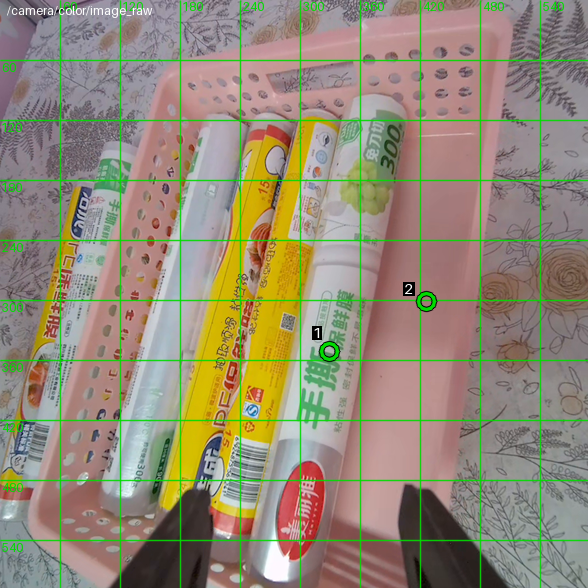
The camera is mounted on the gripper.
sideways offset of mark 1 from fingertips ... Right by 1.6 centimeters.
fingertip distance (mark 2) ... 19.6 centimeters.
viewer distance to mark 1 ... 22.9 centimeters.
